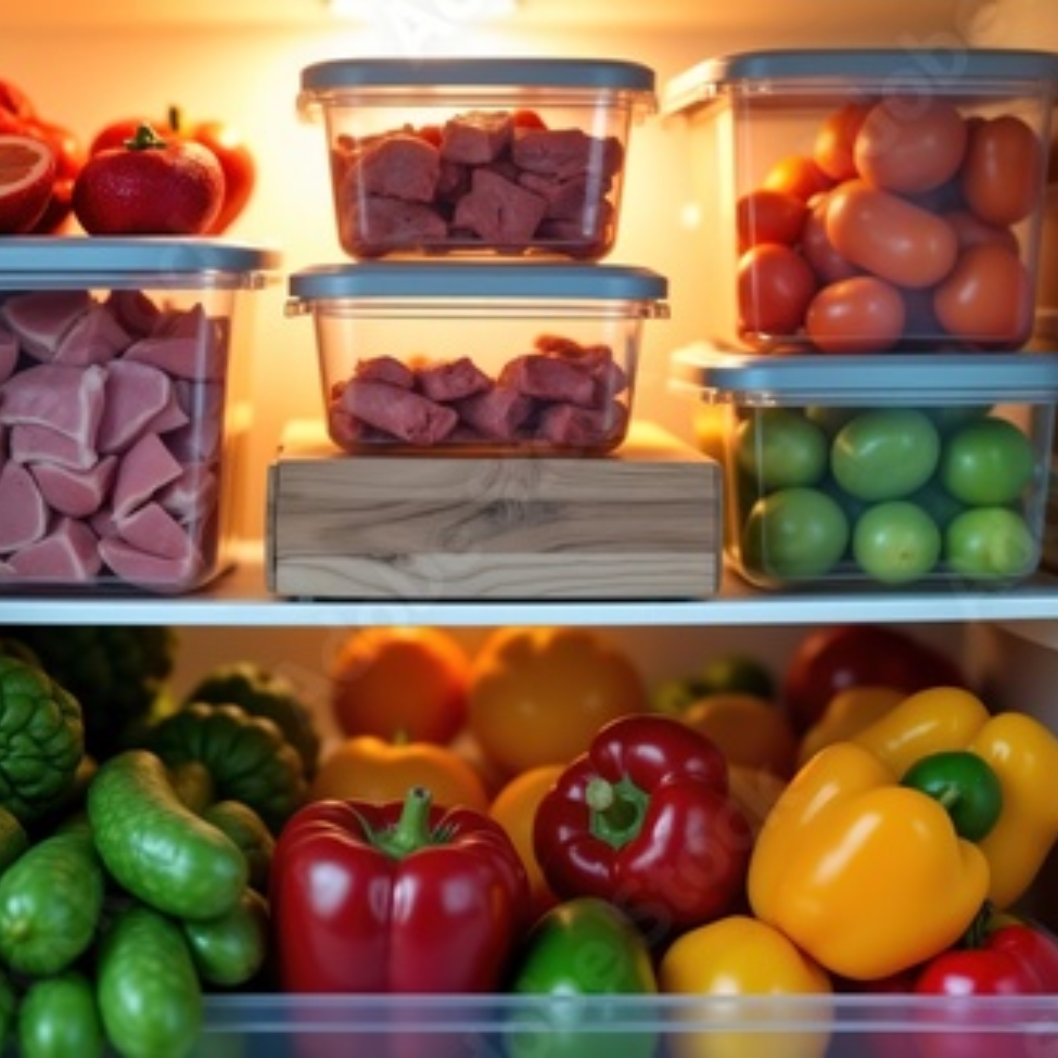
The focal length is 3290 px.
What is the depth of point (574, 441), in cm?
119.7
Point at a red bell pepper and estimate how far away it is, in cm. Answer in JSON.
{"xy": [395, 896], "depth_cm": 115.0}
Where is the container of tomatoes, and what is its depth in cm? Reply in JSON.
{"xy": [877, 193], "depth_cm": 119.3}
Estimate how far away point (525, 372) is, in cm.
118.5
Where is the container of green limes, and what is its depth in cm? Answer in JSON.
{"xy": [883, 463], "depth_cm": 119.1}
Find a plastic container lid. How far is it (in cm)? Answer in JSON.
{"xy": [40, 262], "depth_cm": 117.1}
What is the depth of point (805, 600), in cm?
118.6
